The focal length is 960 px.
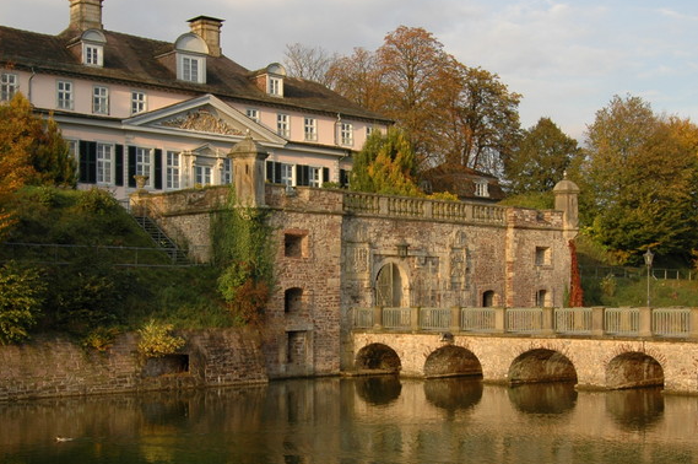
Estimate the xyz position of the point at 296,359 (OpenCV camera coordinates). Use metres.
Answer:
(-1.93, 4.64, 34.96)

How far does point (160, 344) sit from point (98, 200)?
869 cm

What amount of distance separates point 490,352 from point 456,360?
121 inches

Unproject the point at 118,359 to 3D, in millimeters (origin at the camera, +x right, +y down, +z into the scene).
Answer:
(-7151, 3939, 29675)

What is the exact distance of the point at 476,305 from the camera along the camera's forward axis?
41.0 metres

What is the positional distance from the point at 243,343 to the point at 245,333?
0.37 metres

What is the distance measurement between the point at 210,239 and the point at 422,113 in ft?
91.6

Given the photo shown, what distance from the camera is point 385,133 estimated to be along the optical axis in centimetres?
4980

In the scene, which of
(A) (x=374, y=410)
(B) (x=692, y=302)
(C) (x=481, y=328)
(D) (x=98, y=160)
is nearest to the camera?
(A) (x=374, y=410)

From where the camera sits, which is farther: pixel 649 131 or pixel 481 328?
pixel 649 131

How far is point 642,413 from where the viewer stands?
25337 mm

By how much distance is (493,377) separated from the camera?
32416mm

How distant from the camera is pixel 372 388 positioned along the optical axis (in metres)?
32.2

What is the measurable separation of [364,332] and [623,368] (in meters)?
10.1

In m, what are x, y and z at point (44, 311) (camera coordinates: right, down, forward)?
(-9.24, 2.41, 29.13)

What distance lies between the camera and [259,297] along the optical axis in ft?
110

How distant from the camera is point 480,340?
1287 inches

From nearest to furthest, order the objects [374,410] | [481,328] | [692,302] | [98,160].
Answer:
[374,410] < [481,328] < [98,160] < [692,302]

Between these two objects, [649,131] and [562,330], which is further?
[649,131]

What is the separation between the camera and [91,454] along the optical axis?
19.3m

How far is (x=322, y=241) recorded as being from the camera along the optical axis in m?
36.0

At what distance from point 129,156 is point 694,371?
2629cm

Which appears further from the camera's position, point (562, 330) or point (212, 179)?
point (212, 179)
